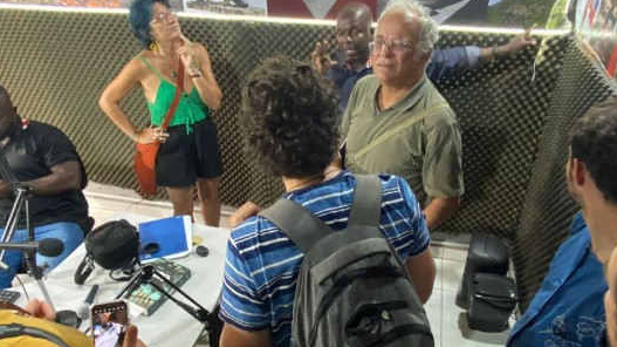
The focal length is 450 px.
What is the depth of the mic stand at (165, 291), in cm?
198.4
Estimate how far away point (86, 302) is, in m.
1.981
